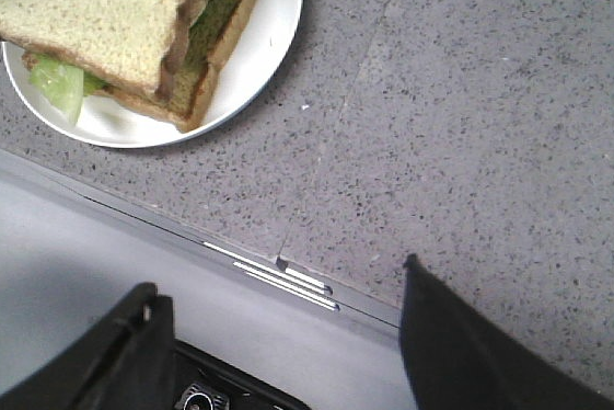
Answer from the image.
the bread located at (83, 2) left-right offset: left 0.10 metres
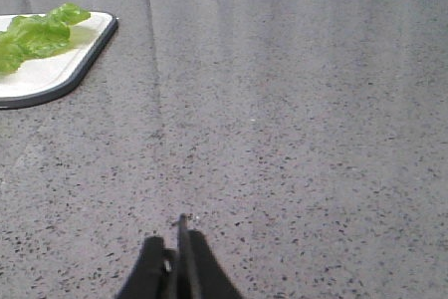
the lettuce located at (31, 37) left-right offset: left 0.13 metres
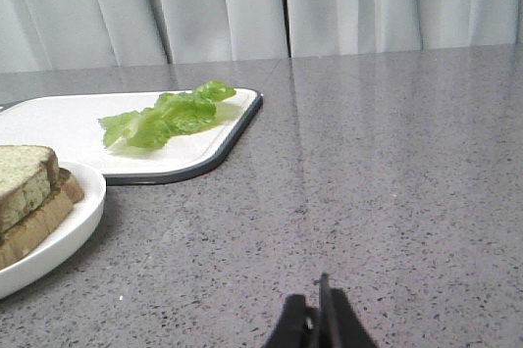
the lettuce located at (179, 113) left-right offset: left 0.13 metres
